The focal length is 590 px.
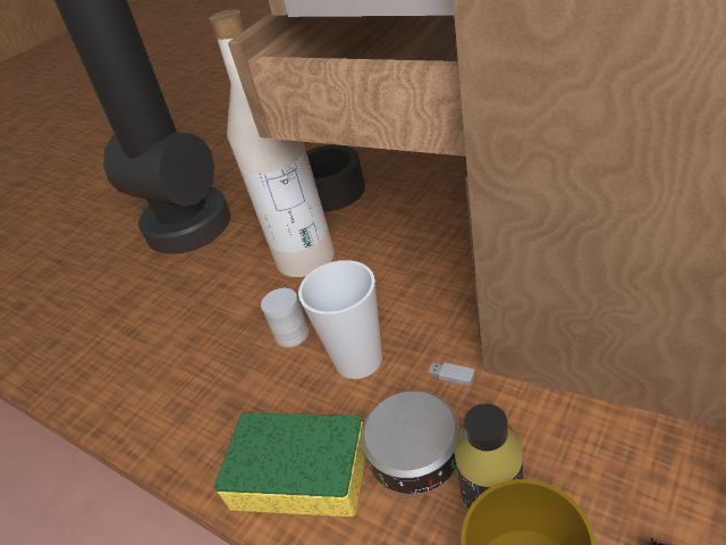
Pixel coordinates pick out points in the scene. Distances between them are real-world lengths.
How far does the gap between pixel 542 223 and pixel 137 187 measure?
544 mm

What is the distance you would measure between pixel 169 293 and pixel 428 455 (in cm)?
42.4

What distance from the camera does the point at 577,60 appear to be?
0.333 meters

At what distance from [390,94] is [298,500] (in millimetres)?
326

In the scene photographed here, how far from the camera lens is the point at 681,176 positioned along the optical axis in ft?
1.148

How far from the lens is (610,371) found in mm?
490

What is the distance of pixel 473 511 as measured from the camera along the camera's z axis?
0.392 metres

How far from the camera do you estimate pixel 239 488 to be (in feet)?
1.576

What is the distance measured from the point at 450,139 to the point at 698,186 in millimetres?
172

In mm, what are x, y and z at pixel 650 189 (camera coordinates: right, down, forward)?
(183, -53, 364)

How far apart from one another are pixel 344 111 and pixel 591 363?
0.295 metres

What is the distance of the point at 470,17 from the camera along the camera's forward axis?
34.5 centimetres

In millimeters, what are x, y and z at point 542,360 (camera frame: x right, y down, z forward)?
(161, 79, 518)

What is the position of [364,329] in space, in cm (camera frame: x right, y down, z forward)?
(0.2, 5.3, 54.4)

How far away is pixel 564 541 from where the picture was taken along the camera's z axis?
1.384 feet

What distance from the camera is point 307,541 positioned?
47.7 centimetres

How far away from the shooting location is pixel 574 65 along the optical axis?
335mm
